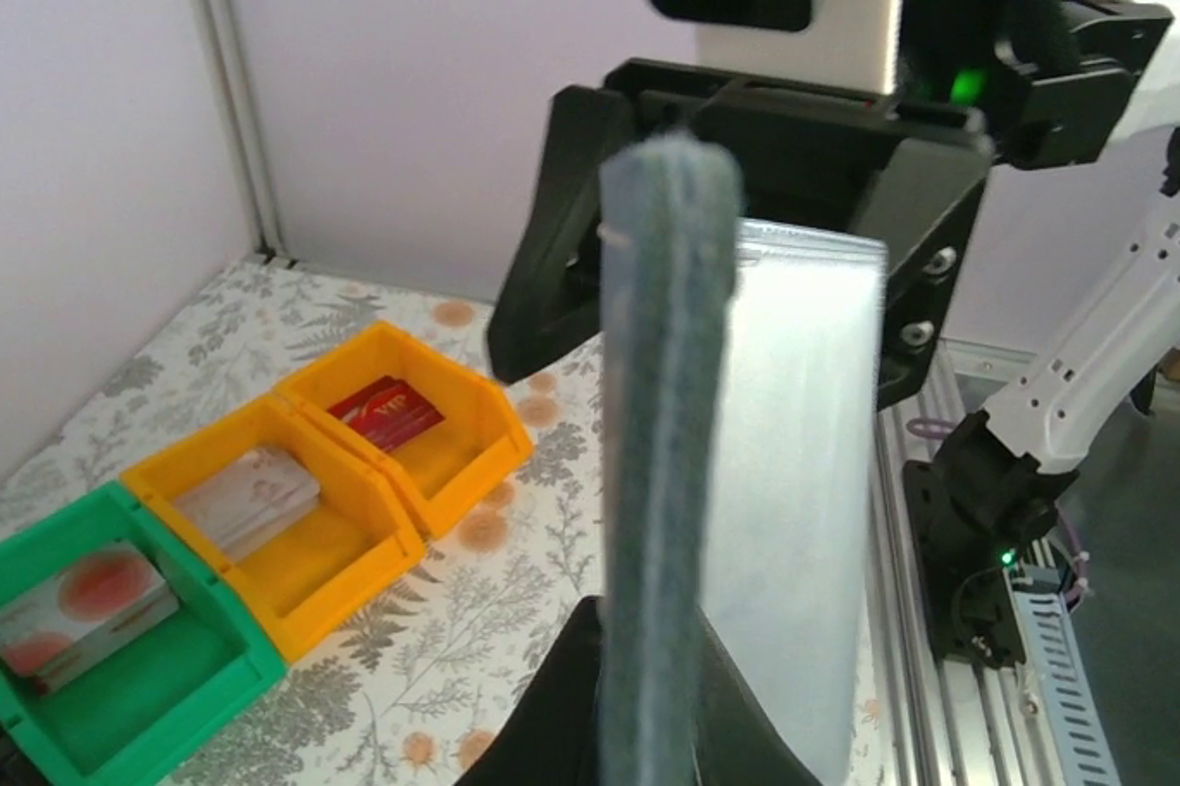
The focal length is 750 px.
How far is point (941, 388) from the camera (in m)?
0.804
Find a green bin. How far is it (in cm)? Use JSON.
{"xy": [152, 692], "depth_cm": 48.5}
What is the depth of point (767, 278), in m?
0.122
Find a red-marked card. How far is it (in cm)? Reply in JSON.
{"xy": [74, 607], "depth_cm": 48.4}
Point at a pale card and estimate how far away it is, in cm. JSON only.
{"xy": [247, 495], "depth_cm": 56.1}
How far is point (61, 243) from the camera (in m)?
0.608
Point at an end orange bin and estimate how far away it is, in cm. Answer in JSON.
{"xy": [471, 450], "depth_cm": 65.9}
